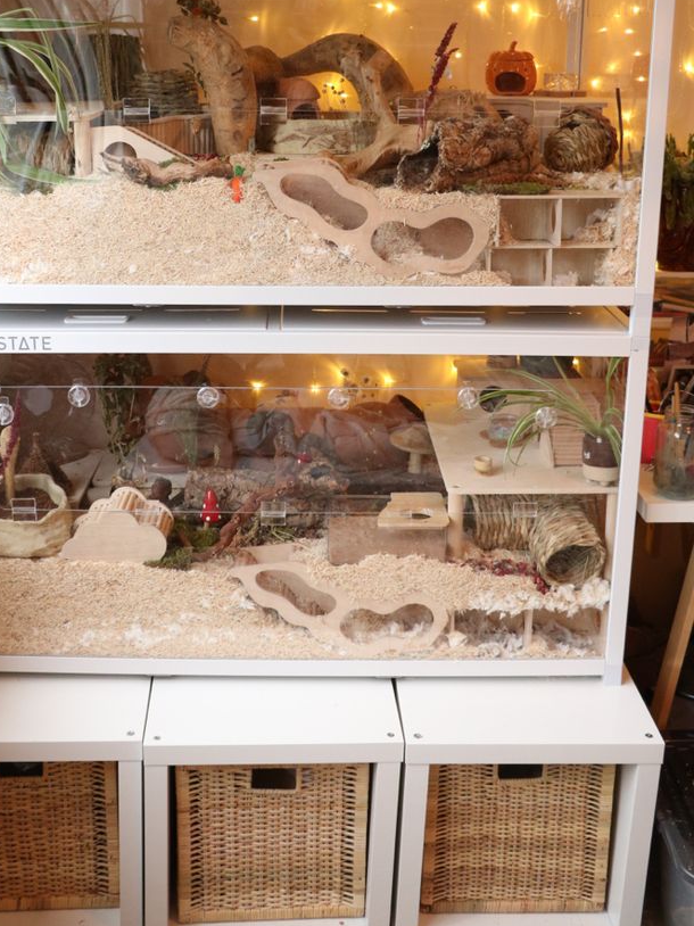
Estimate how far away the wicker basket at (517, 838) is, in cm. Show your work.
Opposite edges: (424, 838), (611, 838)
Physical span ≈ 31.7 cm
Span in pixels = 611 - 424 = 187 px
Focal length ≈ 1080 px
Distance from the camera = focal length × physical span / span in pixels = 1080 × 31.7 / 187 = 183.1 cm
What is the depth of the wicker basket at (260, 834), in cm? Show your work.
Opposite edges: (174, 844), (368, 844)
Physical span ≈ 32.5 cm
Span in pixels = 368 - 174 = 194 px
Distance from the camera = focal length × physical span / span in pixels = 1080 × 32.5 / 194 = 180.9 cm
